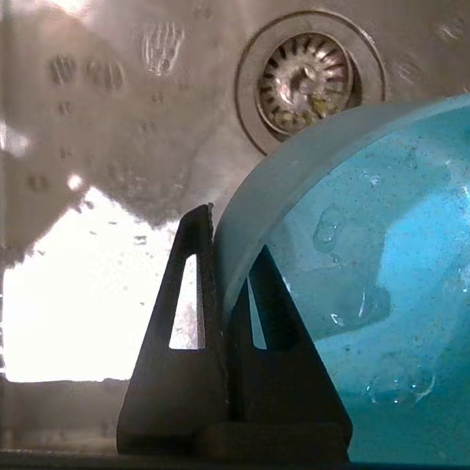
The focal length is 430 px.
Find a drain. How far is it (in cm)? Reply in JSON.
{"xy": [311, 74], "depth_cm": 32.2}
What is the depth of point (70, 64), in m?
0.297
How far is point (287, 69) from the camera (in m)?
0.319
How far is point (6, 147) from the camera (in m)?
0.297
